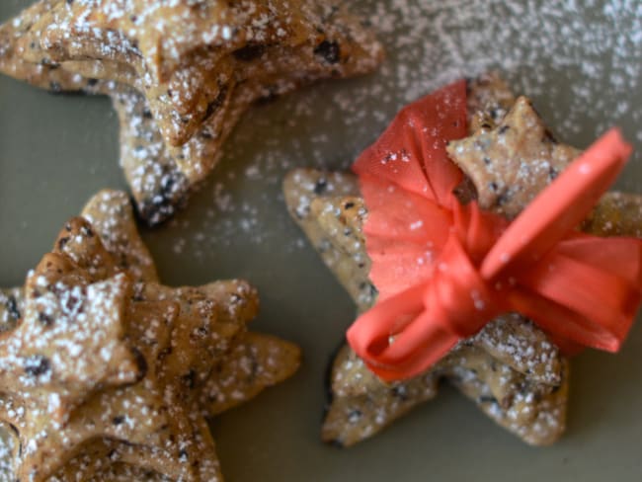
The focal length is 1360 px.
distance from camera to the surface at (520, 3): 0.354 m
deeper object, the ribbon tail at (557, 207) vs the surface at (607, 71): The surface at (607, 71)
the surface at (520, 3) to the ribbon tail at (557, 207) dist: 0.092 m
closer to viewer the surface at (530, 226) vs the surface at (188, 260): The surface at (530, 226)
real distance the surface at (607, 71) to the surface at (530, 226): 0.089 m
